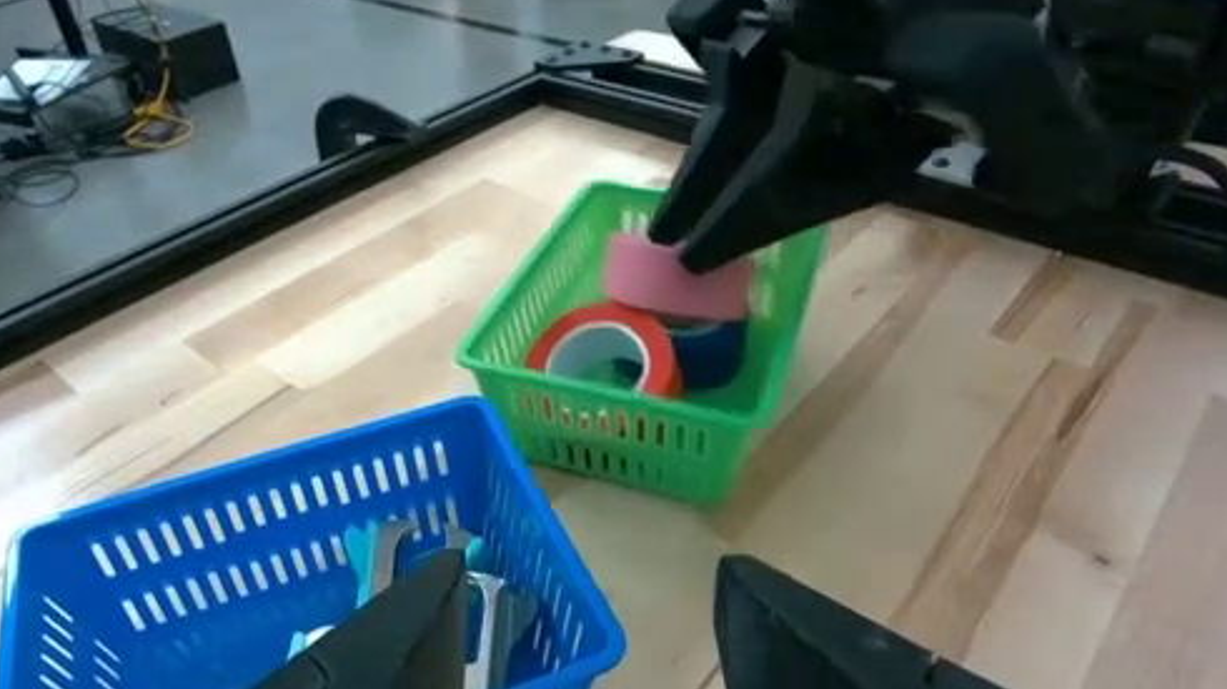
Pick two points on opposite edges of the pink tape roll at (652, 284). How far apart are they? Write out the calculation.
Actual size ~ 5.6 cm
Edge pixels: (607, 265), (746, 296)
Size in pixels = sqrt((746 - 607)**2 + (296 - 265)**2) = 142 px
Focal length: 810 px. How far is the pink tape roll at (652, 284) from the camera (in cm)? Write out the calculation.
Distance = focal length * actual size / size in pixels = 810 * 5.6 / 142 = 31.9 cm
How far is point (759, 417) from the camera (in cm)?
27.3
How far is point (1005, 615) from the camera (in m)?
0.27
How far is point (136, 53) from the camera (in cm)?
302.2
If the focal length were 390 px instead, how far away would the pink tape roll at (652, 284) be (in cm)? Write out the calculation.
Distance = focal length * actual size / size in pixels = 390 * 5.6 / 142 = 15.4 cm
